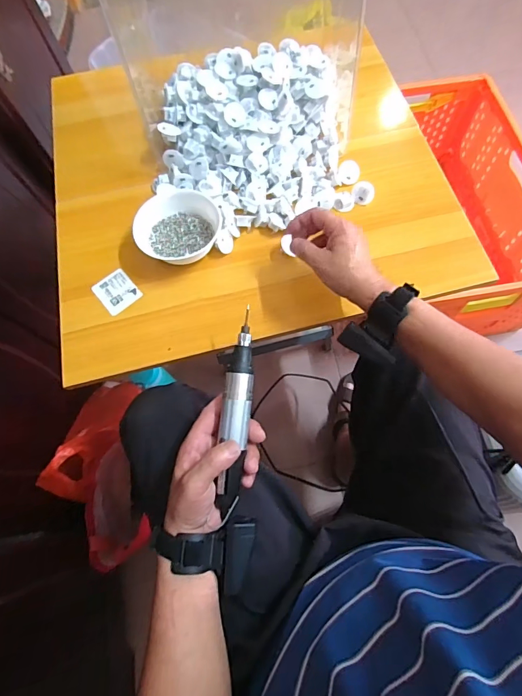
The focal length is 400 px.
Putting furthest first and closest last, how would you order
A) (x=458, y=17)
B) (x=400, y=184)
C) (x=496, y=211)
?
(x=458, y=17) > (x=496, y=211) > (x=400, y=184)

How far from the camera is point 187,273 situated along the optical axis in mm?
565

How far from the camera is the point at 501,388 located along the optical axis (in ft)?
1.19

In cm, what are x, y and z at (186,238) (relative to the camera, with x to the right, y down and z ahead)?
(-10.5, -16.1, 57.3)

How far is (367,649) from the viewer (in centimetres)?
31.4

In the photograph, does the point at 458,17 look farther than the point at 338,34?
Yes

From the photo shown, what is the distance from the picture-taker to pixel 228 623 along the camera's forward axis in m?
0.44

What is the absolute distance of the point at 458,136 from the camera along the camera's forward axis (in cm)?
108.4

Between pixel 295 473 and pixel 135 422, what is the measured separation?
0.51 m

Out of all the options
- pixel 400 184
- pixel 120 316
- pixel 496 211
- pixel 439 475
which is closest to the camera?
pixel 439 475

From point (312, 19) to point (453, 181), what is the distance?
82.8 cm

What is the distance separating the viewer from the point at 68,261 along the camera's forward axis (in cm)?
58.8

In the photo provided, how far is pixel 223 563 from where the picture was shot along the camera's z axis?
0.43m

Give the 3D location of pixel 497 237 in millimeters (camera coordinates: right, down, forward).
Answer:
(639, -304, 1019)

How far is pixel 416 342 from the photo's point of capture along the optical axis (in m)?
0.41

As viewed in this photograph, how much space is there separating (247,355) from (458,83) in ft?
3.27

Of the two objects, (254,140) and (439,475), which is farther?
(254,140)

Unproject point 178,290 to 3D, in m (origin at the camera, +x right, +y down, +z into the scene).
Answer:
(-0.112, -0.084, 0.561)

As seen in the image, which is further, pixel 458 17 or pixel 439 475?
pixel 458 17

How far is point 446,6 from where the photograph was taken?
1.47 m

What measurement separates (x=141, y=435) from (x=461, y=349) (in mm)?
377

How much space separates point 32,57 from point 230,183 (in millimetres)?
587

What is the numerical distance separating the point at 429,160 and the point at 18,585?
83.5 cm
